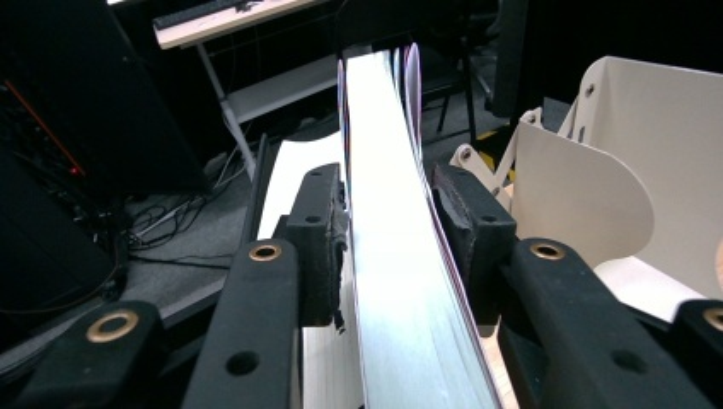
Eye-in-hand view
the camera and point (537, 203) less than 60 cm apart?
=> Yes.
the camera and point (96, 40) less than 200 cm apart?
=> Yes.
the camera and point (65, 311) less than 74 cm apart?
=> No.
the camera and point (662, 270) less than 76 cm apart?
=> Yes.
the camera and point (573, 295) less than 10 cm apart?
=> Yes.
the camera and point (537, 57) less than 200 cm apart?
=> Yes.
